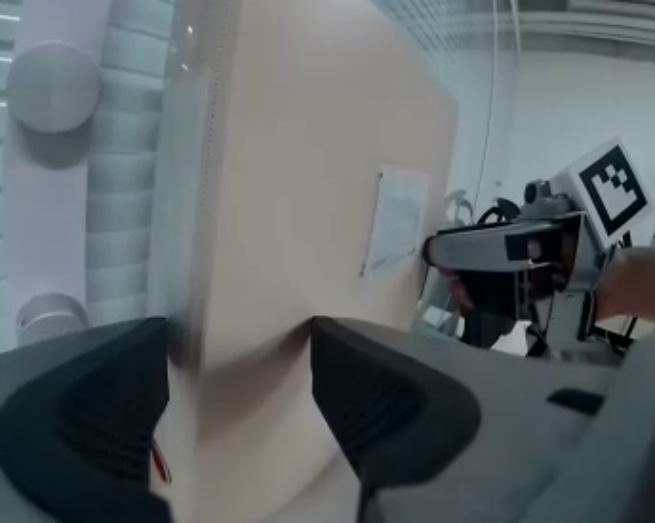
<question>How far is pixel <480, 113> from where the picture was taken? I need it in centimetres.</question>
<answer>74 cm.</answer>
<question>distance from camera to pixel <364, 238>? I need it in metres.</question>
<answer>0.13 m.</answer>
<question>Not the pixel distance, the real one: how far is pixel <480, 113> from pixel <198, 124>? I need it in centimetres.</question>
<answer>90 cm.</answer>
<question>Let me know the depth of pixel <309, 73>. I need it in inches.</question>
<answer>3 in.</answer>
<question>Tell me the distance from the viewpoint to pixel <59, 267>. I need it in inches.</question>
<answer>3 in.</answer>
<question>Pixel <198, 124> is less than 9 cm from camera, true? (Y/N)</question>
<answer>Y.</answer>
